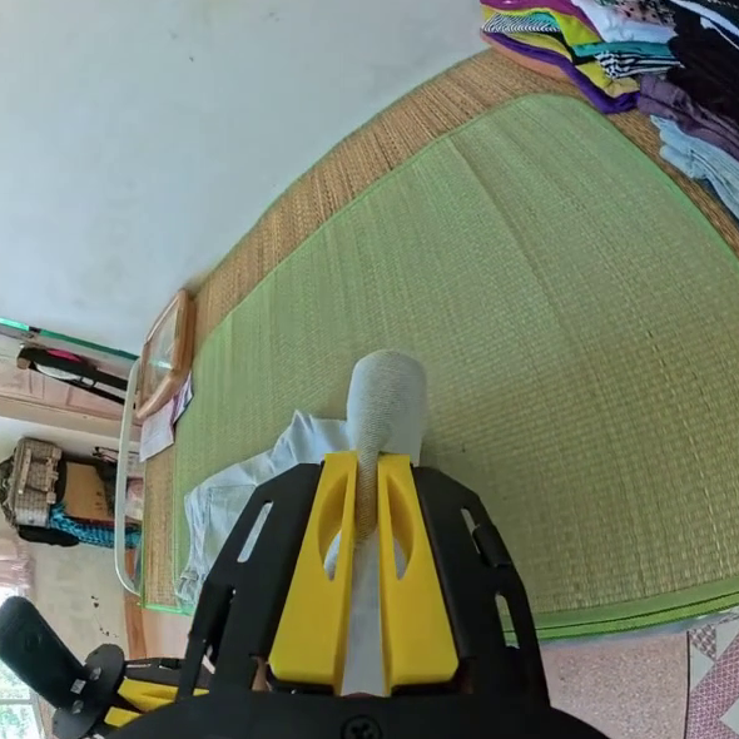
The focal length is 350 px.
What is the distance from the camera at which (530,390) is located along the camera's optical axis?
0.999 feet

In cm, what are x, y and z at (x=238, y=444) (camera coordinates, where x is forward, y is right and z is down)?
(59.5, -23.7, 12.6)

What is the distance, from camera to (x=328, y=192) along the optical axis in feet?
2.19

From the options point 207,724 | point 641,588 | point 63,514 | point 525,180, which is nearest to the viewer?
point 207,724

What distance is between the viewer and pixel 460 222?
0.43 m

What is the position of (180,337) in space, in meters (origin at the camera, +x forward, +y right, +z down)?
(0.858, -0.490, -0.105)

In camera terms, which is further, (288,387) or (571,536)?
(288,387)

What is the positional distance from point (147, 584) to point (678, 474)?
42.93 inches

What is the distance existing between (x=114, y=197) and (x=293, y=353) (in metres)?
0.64

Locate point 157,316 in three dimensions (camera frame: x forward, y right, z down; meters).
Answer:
(1.040, -0.684, -0.207)

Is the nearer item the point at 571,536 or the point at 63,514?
the point at 571,536

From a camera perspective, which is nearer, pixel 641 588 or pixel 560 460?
pixel 641 588

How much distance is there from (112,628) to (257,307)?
8.699 feet

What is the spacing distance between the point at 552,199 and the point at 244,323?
0.59 metres

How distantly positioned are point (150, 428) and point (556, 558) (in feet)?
3.51

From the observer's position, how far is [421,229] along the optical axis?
1.547 feet

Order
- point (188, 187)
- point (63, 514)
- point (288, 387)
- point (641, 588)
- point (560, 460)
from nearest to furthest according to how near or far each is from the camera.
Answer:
point (641, 588) < point (560, 460) < point (288, 387) < point (188, 187) < point (63, 514)

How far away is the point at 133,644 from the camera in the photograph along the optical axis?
5.387 ft

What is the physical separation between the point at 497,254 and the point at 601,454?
0.24m

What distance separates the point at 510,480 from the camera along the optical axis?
0.28 meters

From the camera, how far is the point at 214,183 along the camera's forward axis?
742 mm

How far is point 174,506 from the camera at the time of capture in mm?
703

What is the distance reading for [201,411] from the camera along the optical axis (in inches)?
29.14
